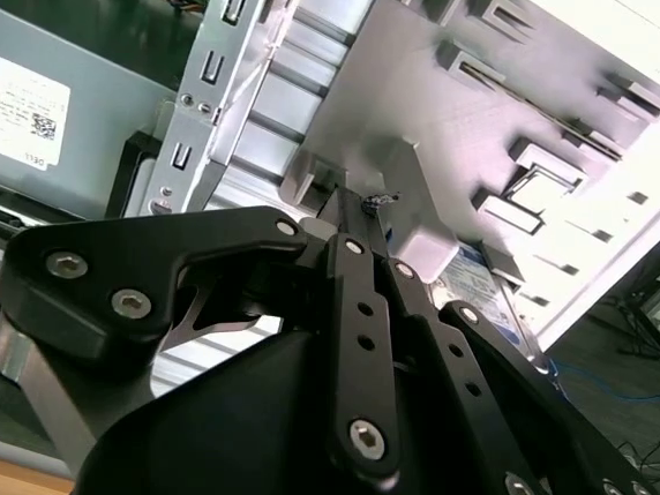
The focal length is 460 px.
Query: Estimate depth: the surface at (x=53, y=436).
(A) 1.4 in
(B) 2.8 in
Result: B
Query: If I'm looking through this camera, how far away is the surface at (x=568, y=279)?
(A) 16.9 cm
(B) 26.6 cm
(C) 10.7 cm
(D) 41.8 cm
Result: D
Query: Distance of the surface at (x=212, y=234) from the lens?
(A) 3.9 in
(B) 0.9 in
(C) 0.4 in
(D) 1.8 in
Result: A
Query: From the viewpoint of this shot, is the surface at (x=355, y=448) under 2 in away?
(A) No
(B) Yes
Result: A
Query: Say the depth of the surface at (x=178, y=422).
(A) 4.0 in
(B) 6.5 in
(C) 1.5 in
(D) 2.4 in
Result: D
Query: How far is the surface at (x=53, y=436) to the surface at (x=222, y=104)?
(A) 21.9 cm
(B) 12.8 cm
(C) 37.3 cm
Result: B
